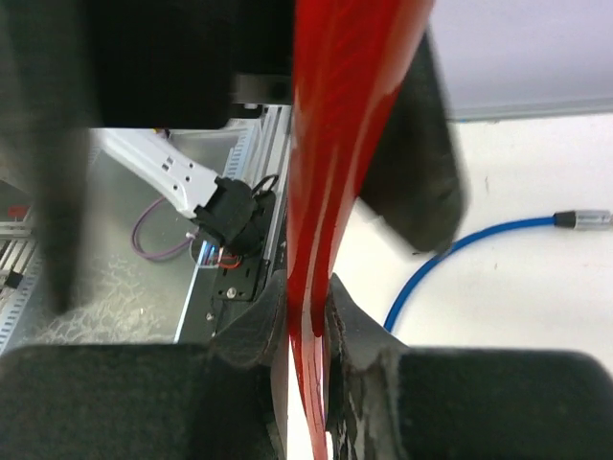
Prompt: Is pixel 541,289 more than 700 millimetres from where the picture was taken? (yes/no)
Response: no

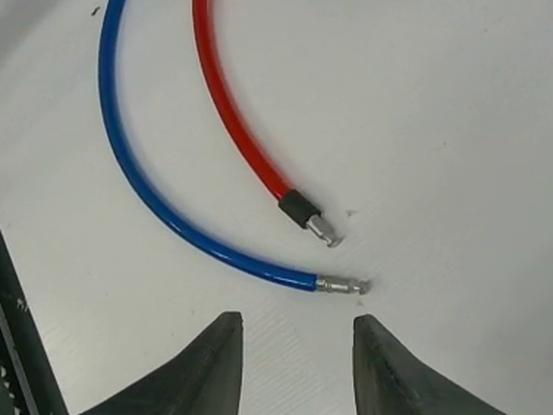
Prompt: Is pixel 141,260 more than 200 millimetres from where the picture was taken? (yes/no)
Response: yes

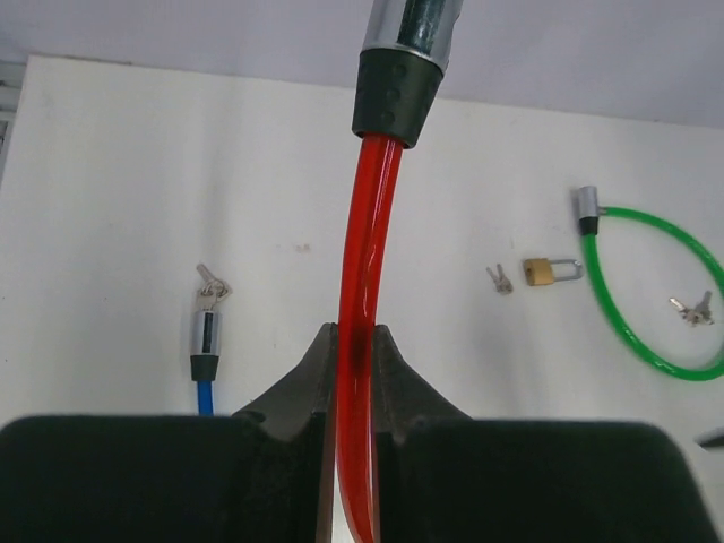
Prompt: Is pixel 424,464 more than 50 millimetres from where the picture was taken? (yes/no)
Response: no

